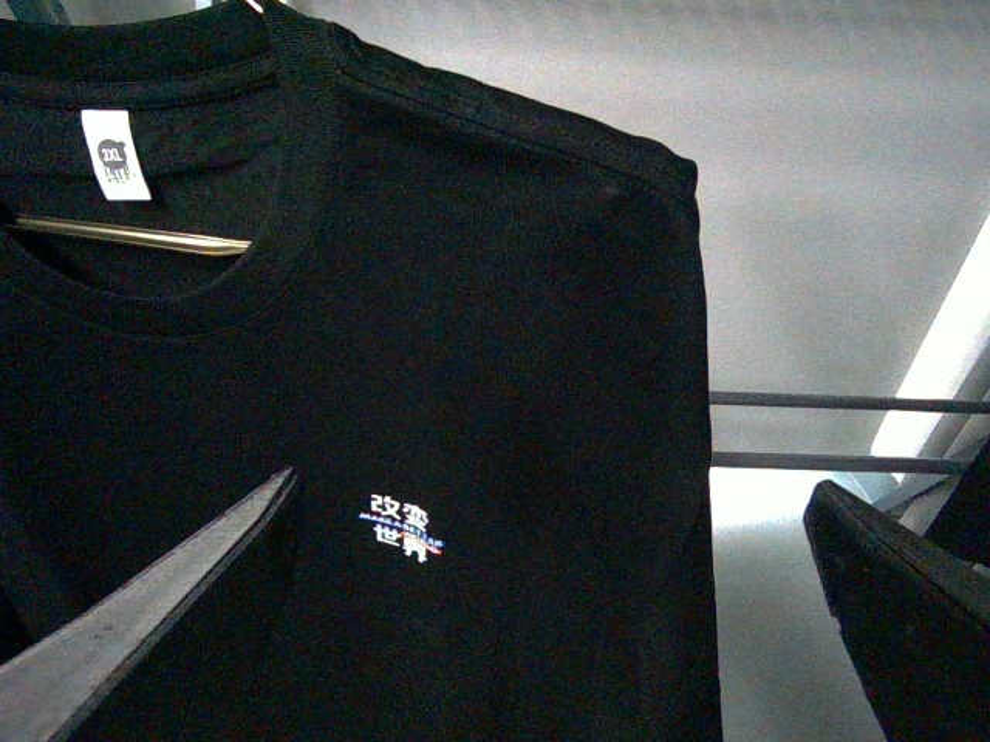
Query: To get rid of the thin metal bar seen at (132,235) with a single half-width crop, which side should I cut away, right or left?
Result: Left
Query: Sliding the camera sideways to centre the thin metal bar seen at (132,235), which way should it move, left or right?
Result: Left
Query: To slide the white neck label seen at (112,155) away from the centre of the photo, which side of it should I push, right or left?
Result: Right
